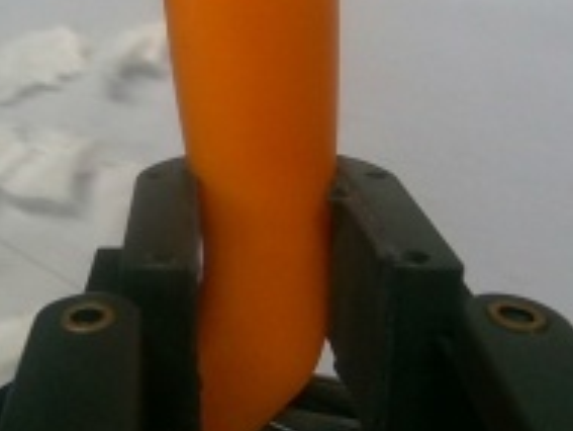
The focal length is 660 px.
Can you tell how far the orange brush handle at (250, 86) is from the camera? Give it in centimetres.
8.5 centimetres
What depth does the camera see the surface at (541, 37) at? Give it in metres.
0.251 metres
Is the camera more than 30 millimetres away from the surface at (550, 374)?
Yes
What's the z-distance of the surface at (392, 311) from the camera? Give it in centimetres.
7.8 centimetres
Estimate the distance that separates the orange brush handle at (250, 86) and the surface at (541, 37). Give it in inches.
7.8 inches
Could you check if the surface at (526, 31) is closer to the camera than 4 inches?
No
